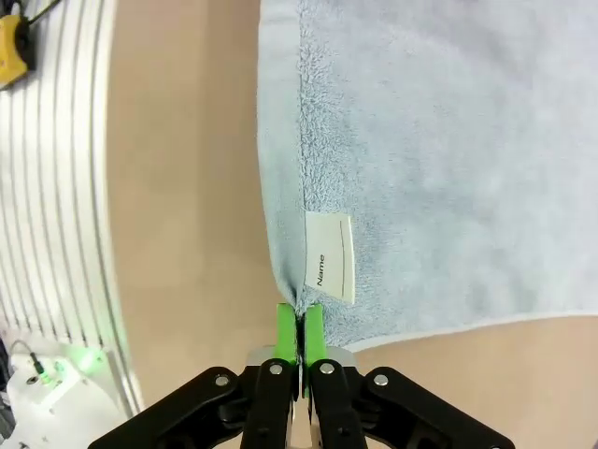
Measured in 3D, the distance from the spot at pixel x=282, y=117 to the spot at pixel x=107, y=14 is 0.304 metres.
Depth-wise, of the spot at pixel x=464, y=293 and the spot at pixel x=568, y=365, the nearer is the spot at pixel x=464, y=293.
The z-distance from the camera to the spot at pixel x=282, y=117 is 0.161 metres.
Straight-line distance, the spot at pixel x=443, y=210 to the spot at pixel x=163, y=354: 0.215 metres.
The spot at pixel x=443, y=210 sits 0.178 metres from the camera.
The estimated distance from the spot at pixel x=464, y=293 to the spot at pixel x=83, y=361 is 0.473 metres.
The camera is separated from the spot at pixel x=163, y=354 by 0.227 metres.
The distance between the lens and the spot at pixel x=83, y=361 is 0.382 metres.
